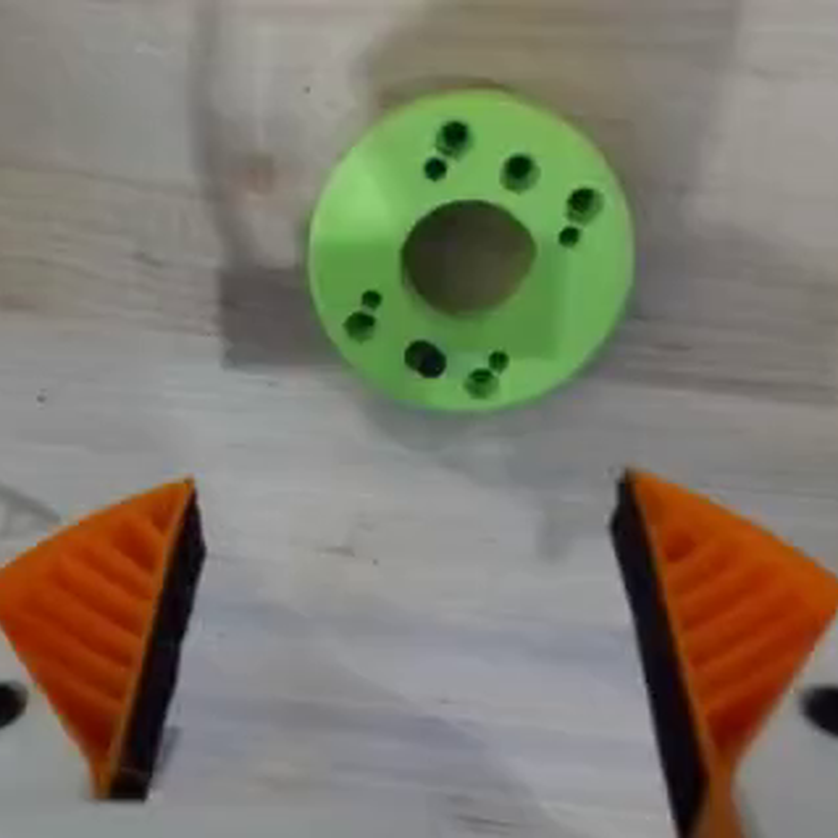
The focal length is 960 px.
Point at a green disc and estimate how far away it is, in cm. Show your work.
Pixel: (474, 166)
Endpoints: (311, 249), (631, 249)
Size in pixels = 631 − 311 = 320 px
True size ≈ 8.7 cm
Depth = focal length × true size ÷ size in pixels = 960 × 8.7 ÷ 320 = 26.1 cm
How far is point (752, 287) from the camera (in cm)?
28.0
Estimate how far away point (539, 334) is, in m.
0.271
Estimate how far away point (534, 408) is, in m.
0.304
